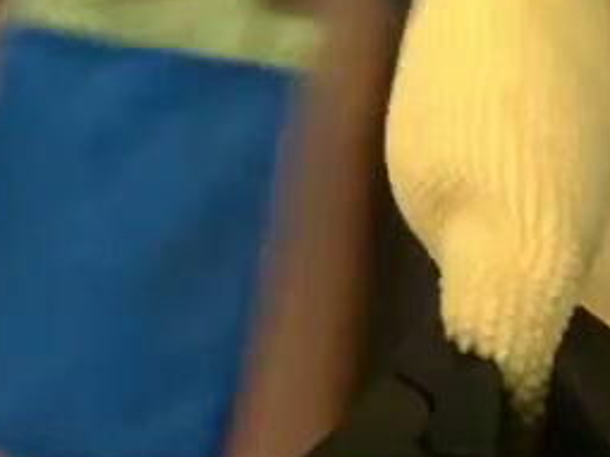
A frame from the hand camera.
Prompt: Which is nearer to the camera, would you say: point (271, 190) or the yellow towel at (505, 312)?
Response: yellow towel at (505, 312)

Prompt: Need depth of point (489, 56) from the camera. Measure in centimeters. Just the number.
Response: 9.7

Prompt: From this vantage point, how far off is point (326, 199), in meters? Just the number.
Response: 0.260

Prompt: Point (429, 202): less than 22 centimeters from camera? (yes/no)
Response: Yes

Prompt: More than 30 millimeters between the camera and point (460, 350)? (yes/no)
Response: Yes

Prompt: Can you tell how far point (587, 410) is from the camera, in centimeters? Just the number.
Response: 6.7

